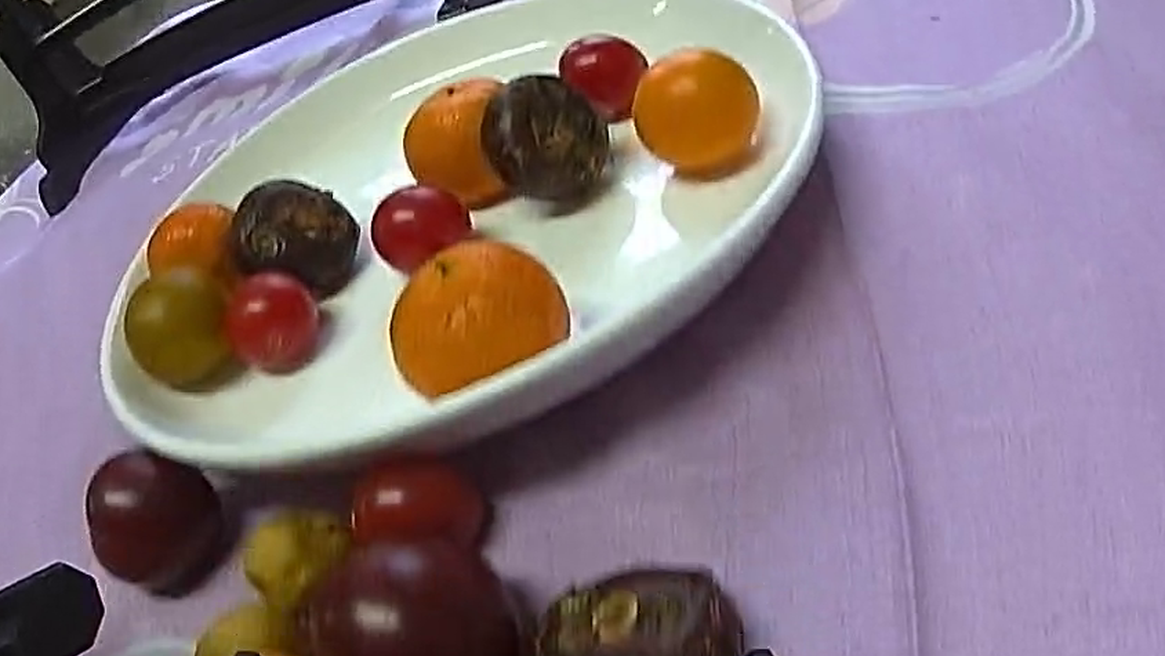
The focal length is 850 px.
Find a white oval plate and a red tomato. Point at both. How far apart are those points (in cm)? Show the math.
White oval plate: at (637, 258), depth ~ 23.6 cm
Red tomato: at (414, 221), depth ~ 24.9 cm
Difference in the image plane ~ 6.6 cm
Depth difference = 24.9 - 23.6 = 1.3 cm
Distance = sqrt(difference in the image plane**2 + depth difference**2) = sqrt(6.6**2 + 1.3**2) = 6.7 cm
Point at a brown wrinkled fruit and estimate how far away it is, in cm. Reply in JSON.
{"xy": [637, 652], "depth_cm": 14.5}
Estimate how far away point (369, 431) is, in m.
0.184
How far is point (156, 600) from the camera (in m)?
0.233
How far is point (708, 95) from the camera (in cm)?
22.3
